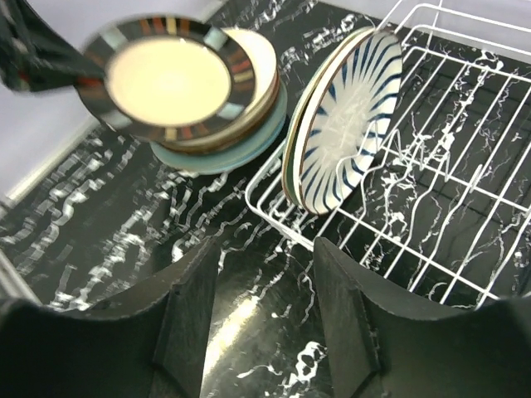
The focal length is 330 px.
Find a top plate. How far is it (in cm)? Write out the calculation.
Location: (181, 80)
Opposite edges: (100, 65), (252, 97)
Apparent size = sqrt((252 - 100)^2 + (97 - 65)^2) = 155 px
True size: about 19.8 cm
Depth = focal length * true size / apparent size = 330 * 19.8 / 155 = 42.2 cm
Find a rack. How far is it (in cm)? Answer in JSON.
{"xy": [421, 159], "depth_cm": 43.6}
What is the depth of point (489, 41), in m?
0.477
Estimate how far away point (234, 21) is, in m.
0.645
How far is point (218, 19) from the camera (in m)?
0.660
